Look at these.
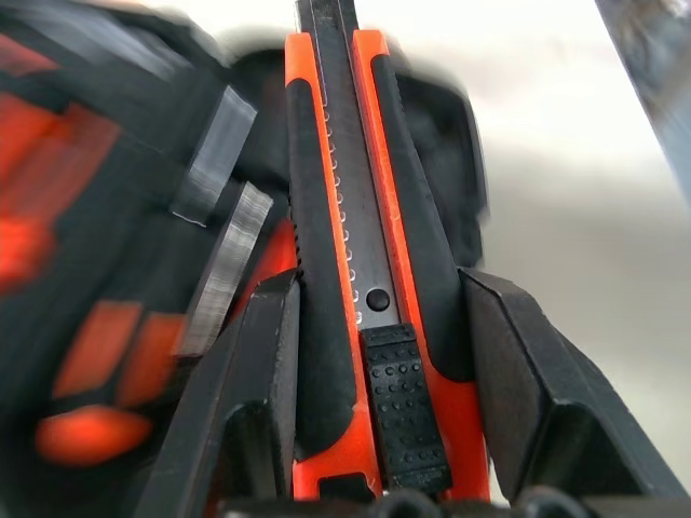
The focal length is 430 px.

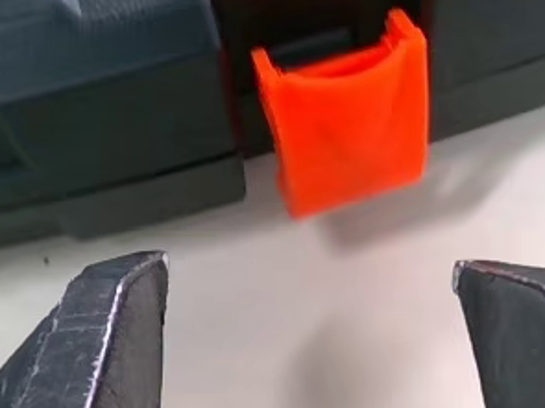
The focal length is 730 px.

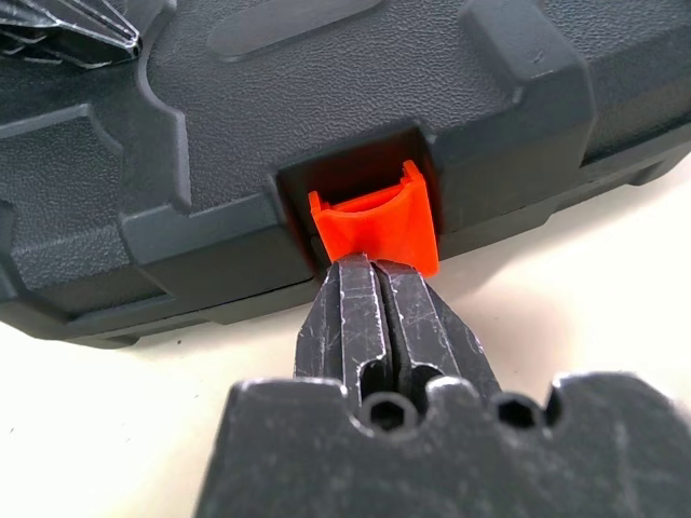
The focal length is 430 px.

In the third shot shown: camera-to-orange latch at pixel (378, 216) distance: 0.09m.
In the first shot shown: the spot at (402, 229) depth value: 0.09m.
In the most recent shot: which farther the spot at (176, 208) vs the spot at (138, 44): The spot at (138, 44).
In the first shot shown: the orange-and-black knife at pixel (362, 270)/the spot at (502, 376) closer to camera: The spot at (502, 376).
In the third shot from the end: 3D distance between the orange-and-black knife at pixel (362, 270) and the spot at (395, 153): 0.03m.
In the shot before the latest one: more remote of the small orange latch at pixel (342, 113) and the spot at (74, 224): The spot at (74, 224).
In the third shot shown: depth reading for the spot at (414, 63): 0.10m.
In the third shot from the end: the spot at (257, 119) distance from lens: 0.17m.
